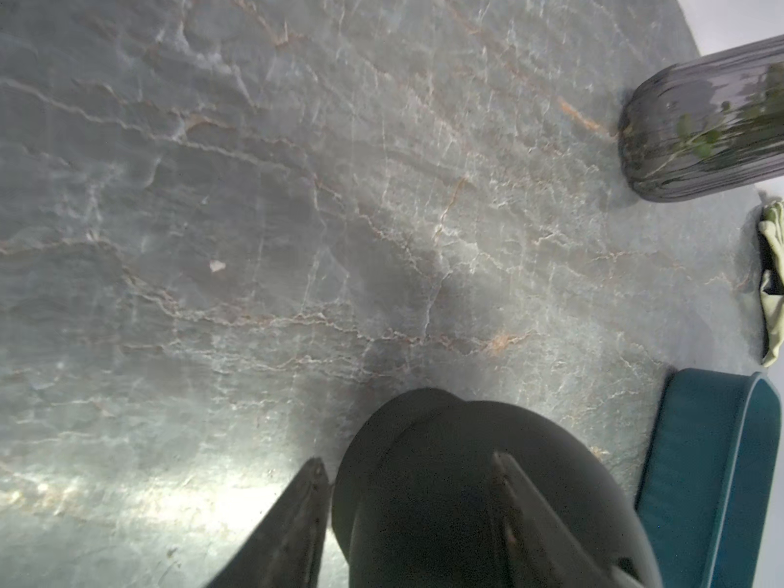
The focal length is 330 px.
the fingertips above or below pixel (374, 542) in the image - above
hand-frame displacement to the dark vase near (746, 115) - 23.5 cm right / 8.6 cm up / 18.9 cm forward
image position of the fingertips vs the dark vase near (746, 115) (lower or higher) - lower
